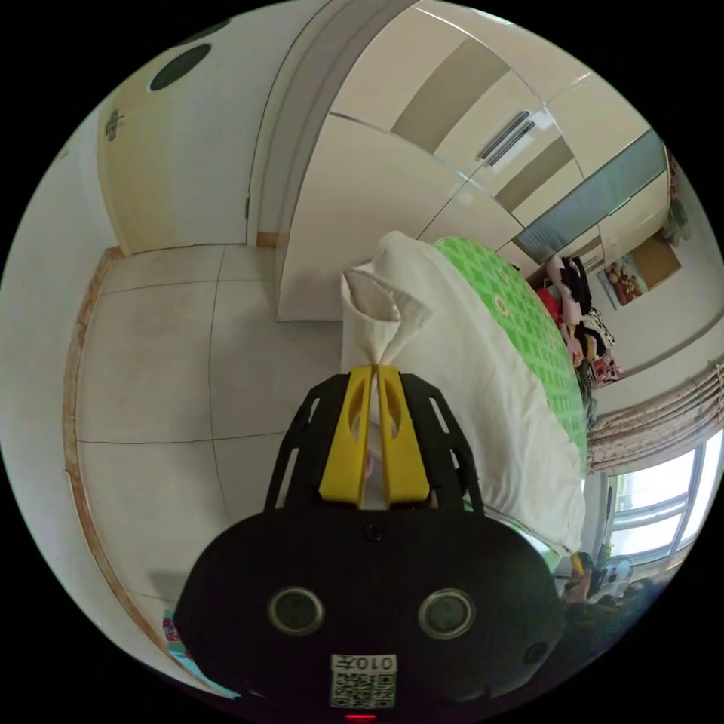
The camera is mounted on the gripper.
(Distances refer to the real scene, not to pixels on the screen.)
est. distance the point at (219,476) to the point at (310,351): 34.6 in
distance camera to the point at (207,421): 36.1 in
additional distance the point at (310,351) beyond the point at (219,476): 15.8 in
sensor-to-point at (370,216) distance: 28.1 in
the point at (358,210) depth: 26.7 in
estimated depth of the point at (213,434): 35.9 in
